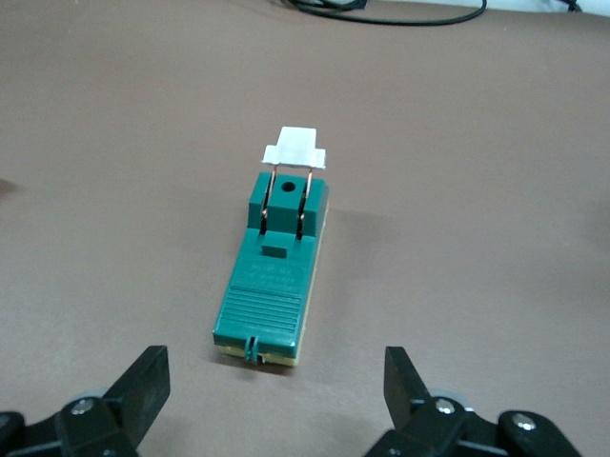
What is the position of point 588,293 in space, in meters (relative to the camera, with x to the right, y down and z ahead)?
(0.177, 0.039, 0.230)

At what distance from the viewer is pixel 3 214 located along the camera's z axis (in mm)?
268

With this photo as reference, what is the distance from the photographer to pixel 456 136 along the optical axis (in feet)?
1.070

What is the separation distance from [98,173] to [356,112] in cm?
23.0

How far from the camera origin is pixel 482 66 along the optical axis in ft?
1.313

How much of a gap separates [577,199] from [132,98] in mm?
401

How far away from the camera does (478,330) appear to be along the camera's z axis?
8.47 inches

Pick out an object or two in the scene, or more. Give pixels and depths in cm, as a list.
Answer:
- load switch (272, 286): 19.9 cm

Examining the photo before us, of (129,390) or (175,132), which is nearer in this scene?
(129,390)

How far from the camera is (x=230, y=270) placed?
24.0cm

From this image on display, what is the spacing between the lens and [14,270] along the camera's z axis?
0.239m

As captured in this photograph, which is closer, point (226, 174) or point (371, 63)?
point (226, 174)

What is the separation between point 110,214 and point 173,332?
0.112 meters

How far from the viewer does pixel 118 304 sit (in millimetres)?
224

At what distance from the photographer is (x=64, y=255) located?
0.246m

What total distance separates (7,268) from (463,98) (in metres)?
0.402

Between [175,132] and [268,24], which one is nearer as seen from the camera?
[175,132]

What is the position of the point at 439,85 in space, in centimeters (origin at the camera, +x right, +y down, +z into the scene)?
(13.6, -15.2, 37.7)
